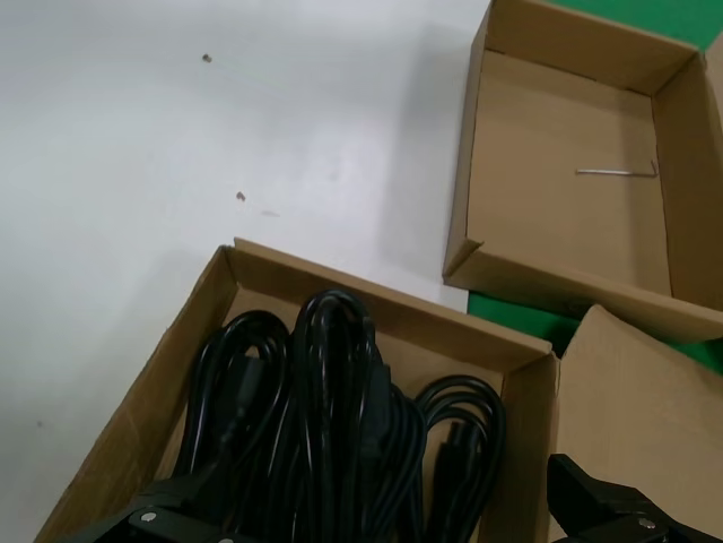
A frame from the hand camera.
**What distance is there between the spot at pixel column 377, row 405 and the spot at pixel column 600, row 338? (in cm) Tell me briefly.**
approx 13.5cm

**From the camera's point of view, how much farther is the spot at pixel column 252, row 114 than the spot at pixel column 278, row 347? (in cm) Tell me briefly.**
Something like 8.8cm.

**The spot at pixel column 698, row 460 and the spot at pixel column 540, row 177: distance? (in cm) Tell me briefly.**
Somewhere around 21.1cm.

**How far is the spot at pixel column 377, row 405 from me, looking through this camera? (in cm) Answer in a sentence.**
I'd say 20.4cm.

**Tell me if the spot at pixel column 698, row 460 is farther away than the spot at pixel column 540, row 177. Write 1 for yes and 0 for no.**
0

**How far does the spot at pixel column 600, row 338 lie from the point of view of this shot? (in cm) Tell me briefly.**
Approximately 24.7cm.

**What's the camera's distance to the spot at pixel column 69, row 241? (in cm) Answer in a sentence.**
The depth is 26.9cm.

